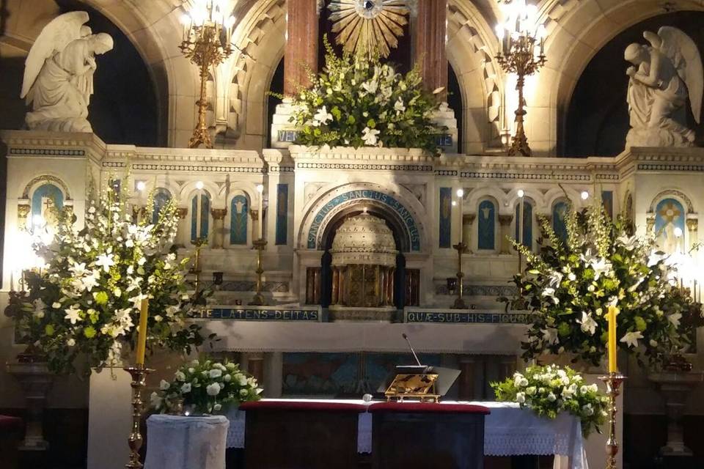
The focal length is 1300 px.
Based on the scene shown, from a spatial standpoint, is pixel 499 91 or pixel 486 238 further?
pixel 499 91

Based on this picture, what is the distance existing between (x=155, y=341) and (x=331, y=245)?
8.78 ft

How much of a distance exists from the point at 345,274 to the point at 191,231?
191cm

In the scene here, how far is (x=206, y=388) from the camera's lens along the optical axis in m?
9.08

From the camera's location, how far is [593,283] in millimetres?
10961

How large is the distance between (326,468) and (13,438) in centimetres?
218

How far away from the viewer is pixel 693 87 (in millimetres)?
14766

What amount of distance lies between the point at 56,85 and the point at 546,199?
536 cm

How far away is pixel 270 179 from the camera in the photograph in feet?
45.0

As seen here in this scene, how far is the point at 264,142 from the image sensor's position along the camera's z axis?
776 inches

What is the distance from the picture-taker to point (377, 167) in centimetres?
1341

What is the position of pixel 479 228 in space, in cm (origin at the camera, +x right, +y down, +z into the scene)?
(136, -7, 1385)

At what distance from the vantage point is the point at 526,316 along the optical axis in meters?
12.1

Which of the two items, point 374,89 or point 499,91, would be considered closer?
point 374,89

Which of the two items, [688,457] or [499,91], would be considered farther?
[499,91]

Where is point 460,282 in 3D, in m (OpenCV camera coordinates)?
(1.09, 0.48, 13.07)

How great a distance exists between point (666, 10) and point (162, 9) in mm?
7213

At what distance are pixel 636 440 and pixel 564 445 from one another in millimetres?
4188

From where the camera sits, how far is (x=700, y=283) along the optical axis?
13.4 m

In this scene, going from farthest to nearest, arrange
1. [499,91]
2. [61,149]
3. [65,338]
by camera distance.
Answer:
1. [499,91]
2. [61,149]
3. [65,338]

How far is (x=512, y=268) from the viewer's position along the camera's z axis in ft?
44.8

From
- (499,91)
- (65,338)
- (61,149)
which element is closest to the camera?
(65,338)

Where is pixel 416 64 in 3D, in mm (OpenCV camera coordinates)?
(678, -1802, 13758)
